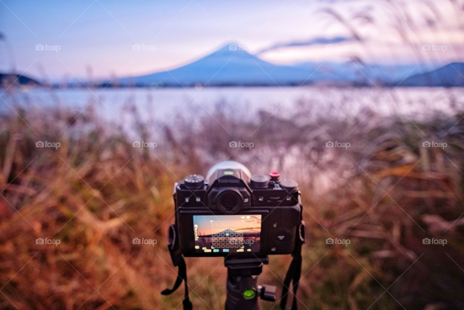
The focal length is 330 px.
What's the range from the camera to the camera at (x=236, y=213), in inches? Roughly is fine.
12 in

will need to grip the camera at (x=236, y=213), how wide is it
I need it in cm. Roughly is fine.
12 cm

